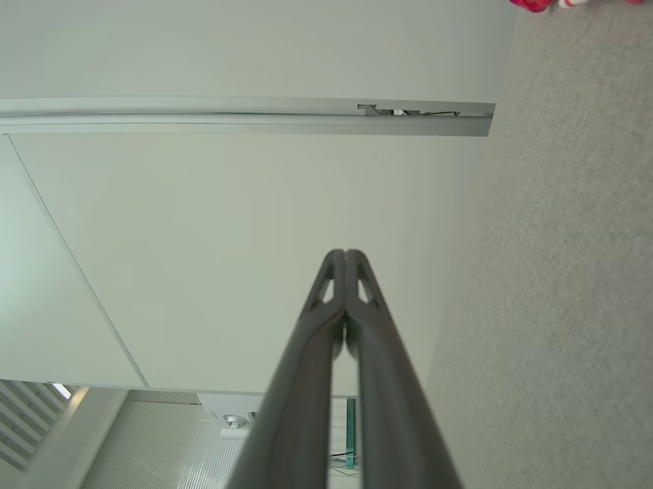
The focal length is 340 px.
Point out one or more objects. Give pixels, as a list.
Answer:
- garment (534,5)

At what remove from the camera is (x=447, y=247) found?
31.46 inches

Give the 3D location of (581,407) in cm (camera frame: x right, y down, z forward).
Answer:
(14.8, 9.5, 18.0)

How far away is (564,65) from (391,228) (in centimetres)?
58.1

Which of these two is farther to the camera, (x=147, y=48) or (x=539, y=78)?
(x=147, y=48)

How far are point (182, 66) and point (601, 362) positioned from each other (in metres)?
0.71

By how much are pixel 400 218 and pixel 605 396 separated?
61.5cm

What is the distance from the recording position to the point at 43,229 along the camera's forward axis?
0.87 metres

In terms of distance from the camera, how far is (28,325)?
1109 mm

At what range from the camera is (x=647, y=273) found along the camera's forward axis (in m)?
0.14

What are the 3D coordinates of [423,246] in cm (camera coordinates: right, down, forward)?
(23.8, 0.4, 80.4)

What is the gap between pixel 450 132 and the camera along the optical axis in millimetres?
634

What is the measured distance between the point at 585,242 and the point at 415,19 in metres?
0.51

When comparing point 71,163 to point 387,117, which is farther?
point 71,163

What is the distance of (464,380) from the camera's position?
376 millimetres

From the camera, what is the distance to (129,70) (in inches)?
24.38

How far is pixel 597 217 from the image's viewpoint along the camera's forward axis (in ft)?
0.56

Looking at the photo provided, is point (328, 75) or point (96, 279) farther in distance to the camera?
point (96, 279)
